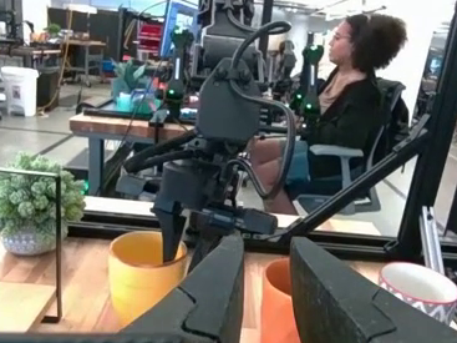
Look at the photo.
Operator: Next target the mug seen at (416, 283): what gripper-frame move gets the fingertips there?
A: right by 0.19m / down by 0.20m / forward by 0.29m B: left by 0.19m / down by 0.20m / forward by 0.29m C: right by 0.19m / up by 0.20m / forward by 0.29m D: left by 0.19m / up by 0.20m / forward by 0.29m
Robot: A
